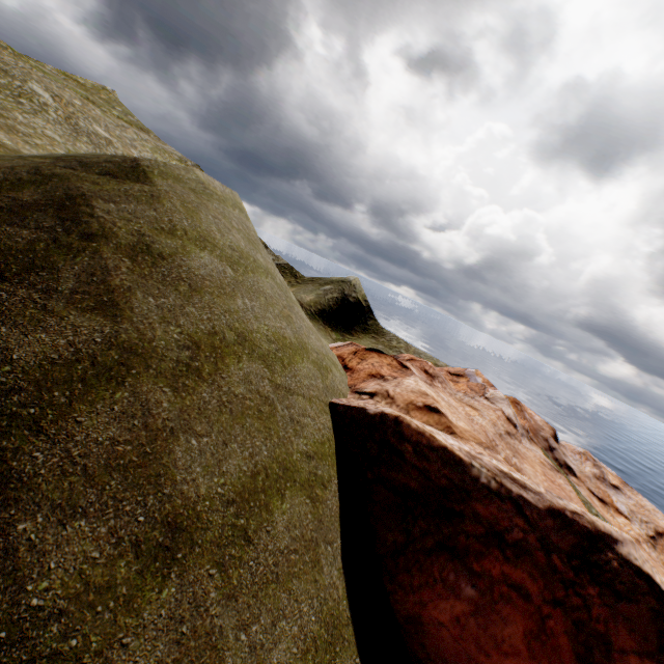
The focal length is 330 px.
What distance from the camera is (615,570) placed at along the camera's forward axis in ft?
30.6

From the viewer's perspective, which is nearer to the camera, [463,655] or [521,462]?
[463,655]

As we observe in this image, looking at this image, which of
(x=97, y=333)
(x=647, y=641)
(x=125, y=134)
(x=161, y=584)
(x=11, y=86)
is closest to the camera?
(x=161, y=584)

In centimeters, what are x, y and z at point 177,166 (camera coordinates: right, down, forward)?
(-570, -613, 1229)

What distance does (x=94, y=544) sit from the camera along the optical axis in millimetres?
5434

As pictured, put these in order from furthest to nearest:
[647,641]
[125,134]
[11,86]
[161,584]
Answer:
1. [125,134]
2. [11,86]
3. [647,641]
4. [161,584]

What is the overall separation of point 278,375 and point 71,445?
5252mm

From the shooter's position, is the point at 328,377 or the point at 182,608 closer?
the point at 182,608

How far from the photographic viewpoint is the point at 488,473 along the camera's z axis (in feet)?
35.3

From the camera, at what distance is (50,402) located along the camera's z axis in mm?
5926

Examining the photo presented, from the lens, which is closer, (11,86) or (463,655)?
(463,655)

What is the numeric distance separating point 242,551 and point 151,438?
3036mm

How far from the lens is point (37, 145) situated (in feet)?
70.4

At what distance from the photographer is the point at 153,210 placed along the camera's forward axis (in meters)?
9.75

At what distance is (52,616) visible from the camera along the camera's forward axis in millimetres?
4781

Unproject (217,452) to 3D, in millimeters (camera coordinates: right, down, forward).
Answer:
(-2572, 2712, 7449)

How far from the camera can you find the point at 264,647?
257 inches

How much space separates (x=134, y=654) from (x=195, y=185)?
12744mm

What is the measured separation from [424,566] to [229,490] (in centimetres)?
679

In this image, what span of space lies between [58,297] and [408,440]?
10080mm

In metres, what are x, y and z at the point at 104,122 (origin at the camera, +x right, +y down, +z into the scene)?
(-23.06, -21.17, 33.62)

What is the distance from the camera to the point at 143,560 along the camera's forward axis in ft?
18.9

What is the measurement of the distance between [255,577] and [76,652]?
3067mm
